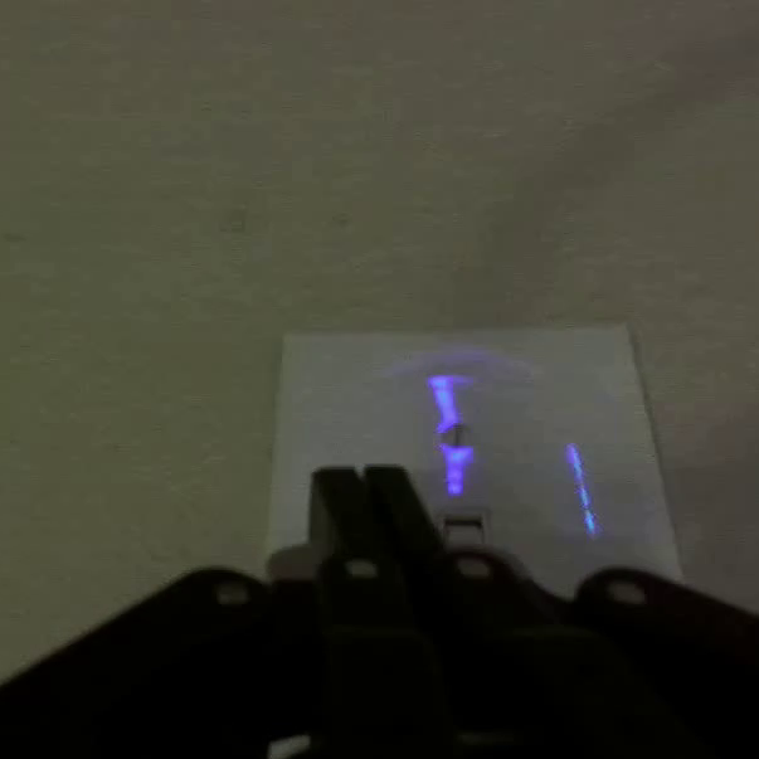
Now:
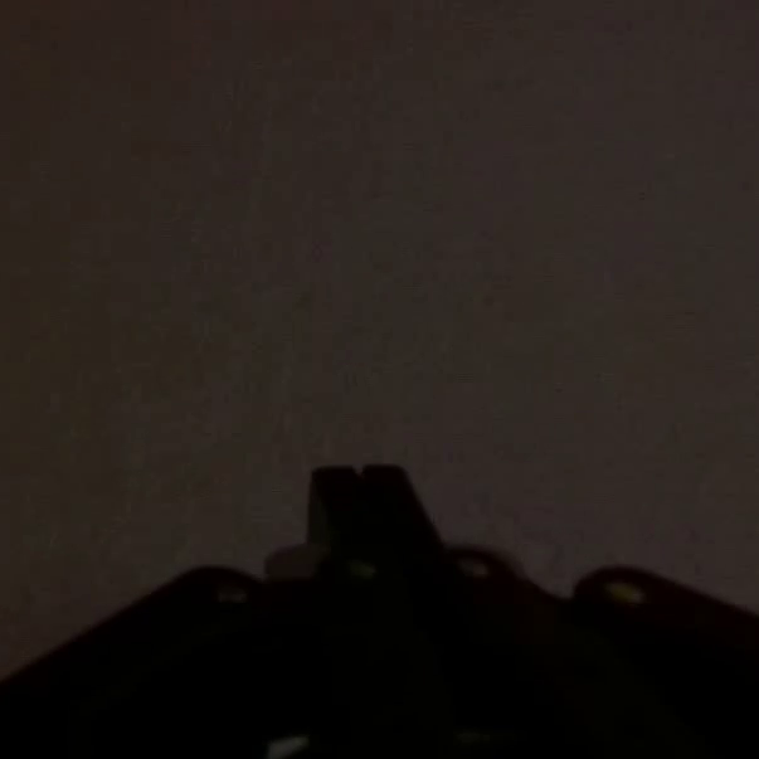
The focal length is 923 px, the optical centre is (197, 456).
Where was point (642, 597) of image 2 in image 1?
on the gripper
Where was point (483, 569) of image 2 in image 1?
on the gripper
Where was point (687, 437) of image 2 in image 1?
out of view
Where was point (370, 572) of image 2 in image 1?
on the gripper
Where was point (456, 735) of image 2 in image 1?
on the gripper
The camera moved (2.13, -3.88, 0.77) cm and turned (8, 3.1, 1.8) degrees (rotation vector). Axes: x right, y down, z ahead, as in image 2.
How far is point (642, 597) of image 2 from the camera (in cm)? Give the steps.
Same point in image 1: it moves with the camera, so can't triangulate
Depth by eye: about 11.9 cm
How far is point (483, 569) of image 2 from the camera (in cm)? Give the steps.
Same point in image 1: it moves with the camera, so can't triangulate
Depth by eye: about 12.8 cm
